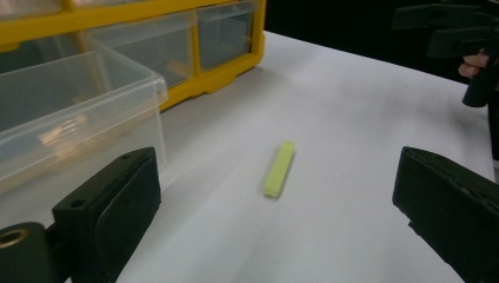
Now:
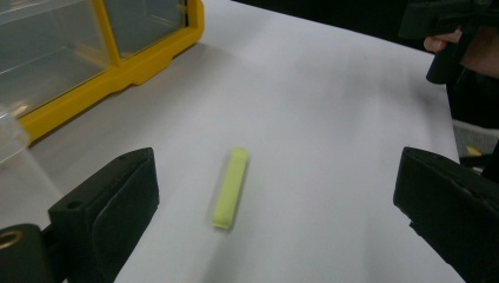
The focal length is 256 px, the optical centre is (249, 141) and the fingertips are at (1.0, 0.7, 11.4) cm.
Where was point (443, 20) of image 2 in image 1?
[464, 43]
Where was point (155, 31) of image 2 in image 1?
[223, 55]
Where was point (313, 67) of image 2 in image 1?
[355, 91]
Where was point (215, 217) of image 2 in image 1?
[266, 187]
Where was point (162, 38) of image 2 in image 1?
[230, 60]
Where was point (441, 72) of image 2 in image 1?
[477, 96]
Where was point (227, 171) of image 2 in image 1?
[277, 157]
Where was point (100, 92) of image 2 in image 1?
[182, 95]
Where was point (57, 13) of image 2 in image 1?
[161, 38]
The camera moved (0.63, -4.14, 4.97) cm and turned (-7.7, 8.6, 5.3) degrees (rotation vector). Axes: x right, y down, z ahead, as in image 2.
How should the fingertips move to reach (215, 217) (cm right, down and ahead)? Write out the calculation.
Same point in image 1: (266, 187)
Lens distortion: small
Corrected for the turn = (266, 187) rotated by (7.7, -8.6, -5.3) degrees = (230, 152)
Disparity in y = 152 - 217 = -65 px
Pixels from centre = 152 - 141 = 11 px
Depth = (focal length * move down - pixels from centre * move ahead) / disparity = (256 * (-4.14) - 11 * 4.97) / (-65) = (-1059.84 - 54.67) / (-65) = -1114.51 / (-65) = 17.1 cm
Right of the camera = (x - centre x) * depth / focal length = (215 - 249) * 17.1 / 256 = -2.3 cm
Down from the camera = (y - centre y) * depth / focal length = (217 - 141) * 17.1 / 256 = 5.1 cm
Offset = (right, down, depth) - fingertips = (-2.3, 5.1, 17.1) - (1.0, 0.7, 11.4) = (-3.3, 4.4, 5.7) cm
Between the fingers? no
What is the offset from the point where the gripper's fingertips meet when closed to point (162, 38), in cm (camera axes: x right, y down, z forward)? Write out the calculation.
Same point in image 1: (230, 60)
Lens distortion: small
Corrected for the turn = (230, 60) rotated by (7.7, -8.6, -5.3) degrees = (179, 22)
Disparity in x = 179 - 162 = 17 px
Pixels from centre = 179 - 249 = -70 px
Depth = (focal length * move right - pixels from centre * move ahead) / disparity = (256 * 0.63 - (-70) * 4.97) / 17 = (161.28 - (-347.9)) / 17 = 509.18 / 17 = 30.0 cm
Right of the camera = (x - centre x) * depth / focal length = (162 - 249) * 30.0 / 256 = -10.2 cm
Down from the camera = (y - centre y) * depth / focal length = (38 - 141) * 30.0 / 256 = -12.1 cm
Offset = (right, down, depth) - fingertips = (-10.2, -12.1, 30.0) - (1.0, 0.7, 11.4) = (-11.2, -12.8, 18.6) cm
Between the fingers? no
